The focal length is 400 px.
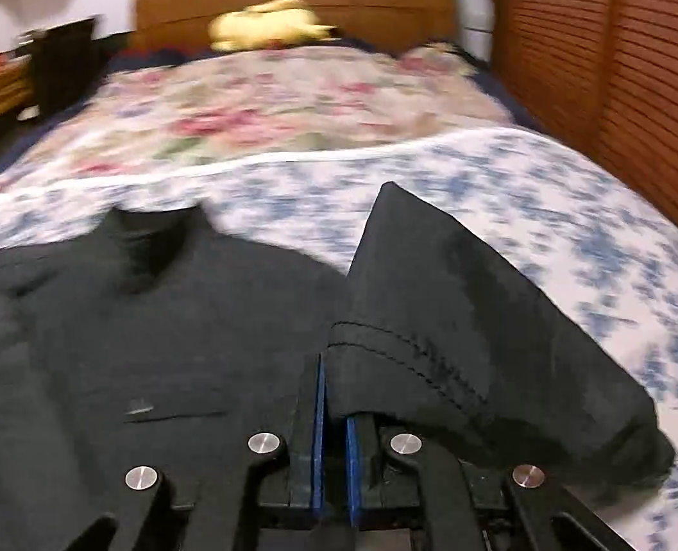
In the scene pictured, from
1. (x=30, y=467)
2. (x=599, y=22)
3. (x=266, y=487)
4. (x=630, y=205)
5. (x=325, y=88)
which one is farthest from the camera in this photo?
(x=325, y=88)

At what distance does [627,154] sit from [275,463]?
32.84 inches

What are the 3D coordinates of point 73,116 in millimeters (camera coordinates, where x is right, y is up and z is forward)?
(-860, 517, 1060)

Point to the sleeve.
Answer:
(464,317)

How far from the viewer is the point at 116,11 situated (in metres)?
1.456

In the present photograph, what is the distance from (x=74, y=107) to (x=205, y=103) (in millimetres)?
577

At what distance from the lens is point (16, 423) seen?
0.592 feet

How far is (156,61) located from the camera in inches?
54.23

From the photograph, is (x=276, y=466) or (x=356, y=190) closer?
(x=276, y=466)

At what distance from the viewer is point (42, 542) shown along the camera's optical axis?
12.5 centimetres

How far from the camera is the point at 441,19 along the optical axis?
1424mm

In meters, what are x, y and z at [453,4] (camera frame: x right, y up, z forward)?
(0.488, 1.134, 1.403)

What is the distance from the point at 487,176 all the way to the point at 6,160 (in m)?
1.169

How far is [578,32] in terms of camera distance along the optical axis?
0.715 metres

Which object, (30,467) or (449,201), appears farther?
(449,201)

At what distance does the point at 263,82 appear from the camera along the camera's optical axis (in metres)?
1.182

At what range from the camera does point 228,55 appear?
1.372 meters

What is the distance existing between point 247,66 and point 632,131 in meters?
1.210
